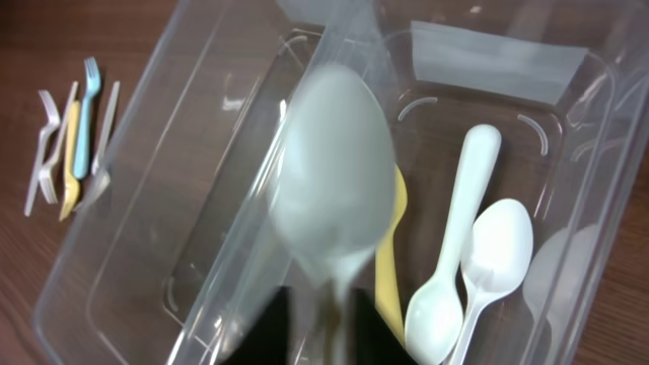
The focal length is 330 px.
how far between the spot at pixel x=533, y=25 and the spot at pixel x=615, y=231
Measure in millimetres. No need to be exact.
145mm
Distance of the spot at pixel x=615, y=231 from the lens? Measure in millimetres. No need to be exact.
188mm
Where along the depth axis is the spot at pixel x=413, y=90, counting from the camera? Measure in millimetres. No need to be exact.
250mm
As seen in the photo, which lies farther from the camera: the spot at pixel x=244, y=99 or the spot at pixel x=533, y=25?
The spot at pixel x=244, y=99
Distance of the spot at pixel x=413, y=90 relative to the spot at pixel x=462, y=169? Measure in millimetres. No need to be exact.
74mm
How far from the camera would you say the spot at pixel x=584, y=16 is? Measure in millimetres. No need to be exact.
217mm
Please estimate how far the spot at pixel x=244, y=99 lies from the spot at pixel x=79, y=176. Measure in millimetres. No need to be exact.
238mm
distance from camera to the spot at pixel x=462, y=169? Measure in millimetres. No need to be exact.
218mm
